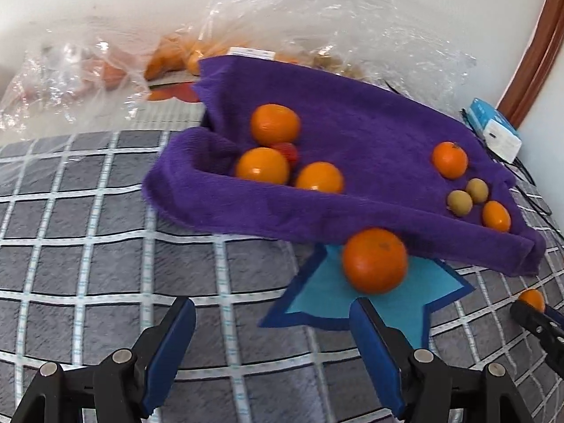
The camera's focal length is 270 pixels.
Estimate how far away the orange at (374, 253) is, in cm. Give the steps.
Real span ≈ 3.9 cm
Edge pixels: (374, 227), (374, 294)
Span in the image = 294 − 227 = 67 px
Depth = focal length × real span ÷ span in the image = 270 × 3.9 ÷ 67 = 15.7 cm
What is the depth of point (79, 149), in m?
0.17
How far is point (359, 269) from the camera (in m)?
0.15
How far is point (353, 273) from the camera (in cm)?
15.0
